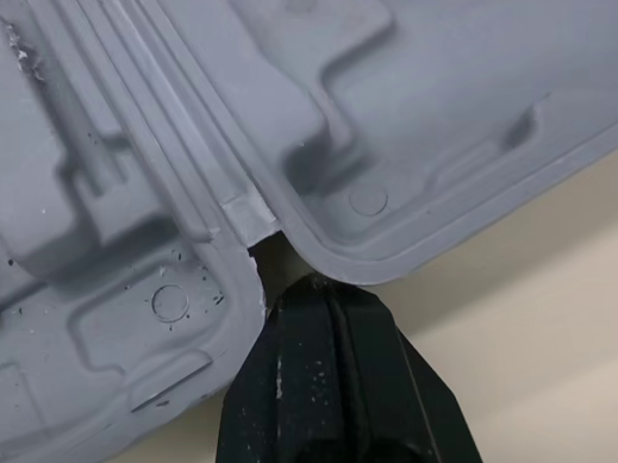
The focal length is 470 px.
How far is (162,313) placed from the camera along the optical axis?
3.79 inches

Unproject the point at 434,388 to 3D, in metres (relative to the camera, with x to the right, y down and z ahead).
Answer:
(0.017, 0.022, 0.065)

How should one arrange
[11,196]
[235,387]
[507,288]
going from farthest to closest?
[507,288] > [11,196] > [235,387]

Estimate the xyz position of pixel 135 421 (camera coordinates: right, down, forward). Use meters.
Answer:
(-0.031, 0.034, 0.079)

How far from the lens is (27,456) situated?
0.080m

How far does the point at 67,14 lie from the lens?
0.339 feet

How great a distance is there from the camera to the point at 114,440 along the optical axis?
7.8cm

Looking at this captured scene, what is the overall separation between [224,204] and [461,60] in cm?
6.5

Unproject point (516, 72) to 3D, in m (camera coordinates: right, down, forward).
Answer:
(0.046, -0.035, 0.106)

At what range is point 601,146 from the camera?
0.081 metres

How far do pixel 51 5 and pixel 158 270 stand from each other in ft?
0.218

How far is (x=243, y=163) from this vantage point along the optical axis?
87mm

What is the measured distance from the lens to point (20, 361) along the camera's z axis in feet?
0.308

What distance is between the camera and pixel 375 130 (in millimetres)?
103

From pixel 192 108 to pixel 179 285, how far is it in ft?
0.120

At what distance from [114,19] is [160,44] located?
0.53 inches

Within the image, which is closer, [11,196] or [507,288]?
[11,196]

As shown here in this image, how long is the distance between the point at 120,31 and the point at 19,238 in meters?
0.048

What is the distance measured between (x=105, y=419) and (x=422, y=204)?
0.237 feet

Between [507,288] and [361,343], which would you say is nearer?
[361,343]

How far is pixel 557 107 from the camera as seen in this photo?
89 mm

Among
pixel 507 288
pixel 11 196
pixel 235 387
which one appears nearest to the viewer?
pixel 235 387
